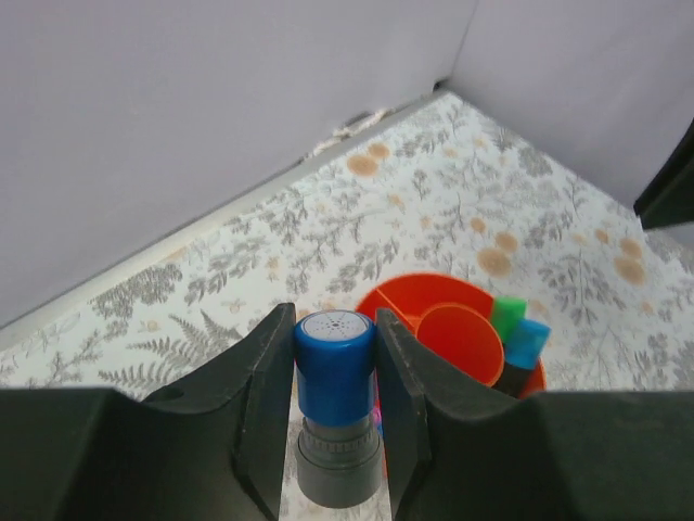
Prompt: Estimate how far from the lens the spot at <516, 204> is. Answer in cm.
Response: 55.5

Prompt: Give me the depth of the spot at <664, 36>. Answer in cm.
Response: 50.5

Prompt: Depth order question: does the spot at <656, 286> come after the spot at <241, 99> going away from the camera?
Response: Yes

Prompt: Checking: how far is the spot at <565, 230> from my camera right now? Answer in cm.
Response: 54.1

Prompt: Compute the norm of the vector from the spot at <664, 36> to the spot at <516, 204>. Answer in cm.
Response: 25.5

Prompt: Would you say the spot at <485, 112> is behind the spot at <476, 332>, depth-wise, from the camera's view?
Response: Yes

